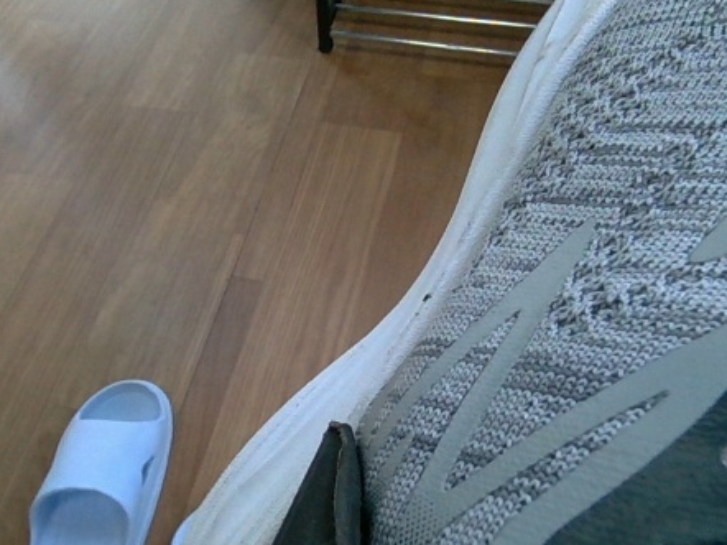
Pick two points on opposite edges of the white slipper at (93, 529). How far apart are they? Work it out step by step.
True span ≈ 9.8 cm
Opposite edges: (30, 511), (144, 544)
Span in the image = √((144 − 30)² + (544 − 511)²) = 119 px
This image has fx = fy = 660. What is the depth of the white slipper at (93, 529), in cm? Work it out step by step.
Depth = focal length × true span / span in the image = 660 × 9.8 / 119 = 54.4 cm
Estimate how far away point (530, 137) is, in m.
0.127
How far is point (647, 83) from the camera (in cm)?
11.1
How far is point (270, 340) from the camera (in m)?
0.646
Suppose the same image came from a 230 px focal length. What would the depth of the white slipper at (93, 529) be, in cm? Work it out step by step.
Depth = focal length × true span / span in the image = 230 × 9.8 / 119 = 18.9 cm
